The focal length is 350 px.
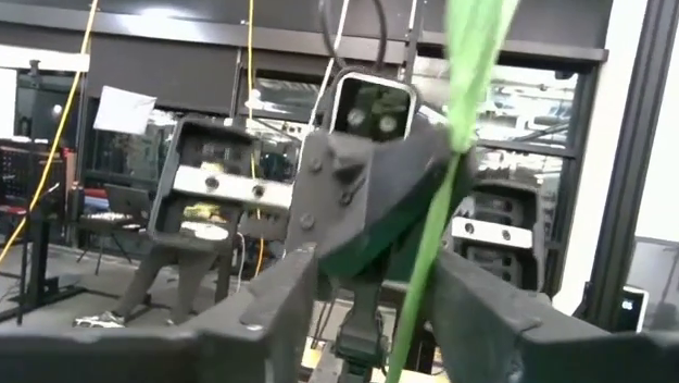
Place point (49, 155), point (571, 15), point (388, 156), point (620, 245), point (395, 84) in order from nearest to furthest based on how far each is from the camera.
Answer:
point (388, 156) < point (395, 84) < point (620, 245) < point (49, 155) < point (571, 15)

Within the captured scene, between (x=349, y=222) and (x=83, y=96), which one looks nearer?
(x=349, y=222)

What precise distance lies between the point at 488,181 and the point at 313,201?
98mm

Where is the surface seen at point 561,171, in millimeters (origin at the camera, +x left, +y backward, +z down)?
(-1992, -3141, -180)

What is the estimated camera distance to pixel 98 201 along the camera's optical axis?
7.070ft

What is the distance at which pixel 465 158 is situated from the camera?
87mm

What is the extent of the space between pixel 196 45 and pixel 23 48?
177.9cm

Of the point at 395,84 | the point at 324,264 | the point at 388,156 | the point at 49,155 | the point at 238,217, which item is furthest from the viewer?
the point at 49,155

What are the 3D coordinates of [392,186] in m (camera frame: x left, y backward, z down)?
(-0.015, -0.102, -0.001)

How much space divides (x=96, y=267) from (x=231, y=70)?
2.146m

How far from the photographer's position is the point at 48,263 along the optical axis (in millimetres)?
2984

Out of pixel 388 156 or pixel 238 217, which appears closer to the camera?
pixel 388 156

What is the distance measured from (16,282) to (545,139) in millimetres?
4454

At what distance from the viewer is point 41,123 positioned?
330.1cm

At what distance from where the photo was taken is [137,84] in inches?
129.71

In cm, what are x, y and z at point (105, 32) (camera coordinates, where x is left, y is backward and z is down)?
(220.7, -331.8, -150.3)

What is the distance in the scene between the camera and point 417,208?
100 millimetres

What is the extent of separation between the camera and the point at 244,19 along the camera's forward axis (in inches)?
123.62

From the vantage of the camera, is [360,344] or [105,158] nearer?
[360,344]

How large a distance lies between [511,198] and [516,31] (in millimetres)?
3359

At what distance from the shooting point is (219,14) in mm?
3169

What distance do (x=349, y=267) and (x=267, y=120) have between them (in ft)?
10.955

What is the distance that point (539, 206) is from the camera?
17.9 cm
